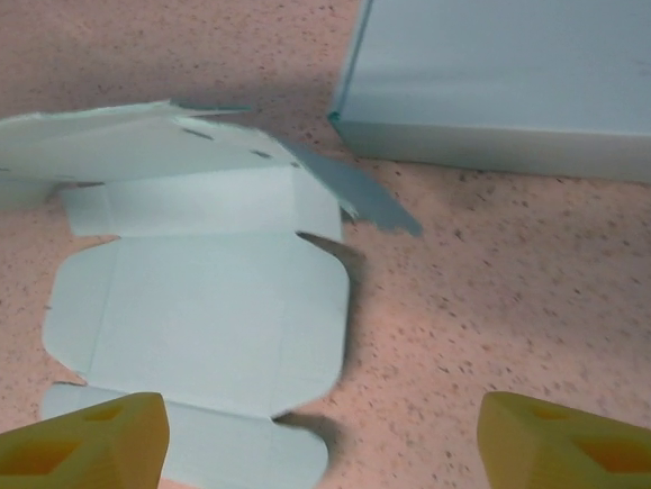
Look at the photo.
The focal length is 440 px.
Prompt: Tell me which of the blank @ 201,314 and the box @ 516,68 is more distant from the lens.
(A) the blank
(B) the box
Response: (A) the blank

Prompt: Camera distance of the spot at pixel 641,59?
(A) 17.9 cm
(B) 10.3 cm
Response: (A) 17.9 cm

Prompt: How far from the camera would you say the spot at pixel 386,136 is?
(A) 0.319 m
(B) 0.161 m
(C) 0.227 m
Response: (C) 0.227 m

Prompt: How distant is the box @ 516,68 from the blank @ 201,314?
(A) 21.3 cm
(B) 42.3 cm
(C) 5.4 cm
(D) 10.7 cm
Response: (A) 21.3 cm

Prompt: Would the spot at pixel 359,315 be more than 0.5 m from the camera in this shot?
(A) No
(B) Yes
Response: (A) No

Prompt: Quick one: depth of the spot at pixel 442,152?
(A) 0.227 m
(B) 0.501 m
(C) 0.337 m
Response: (A) 0.227 m

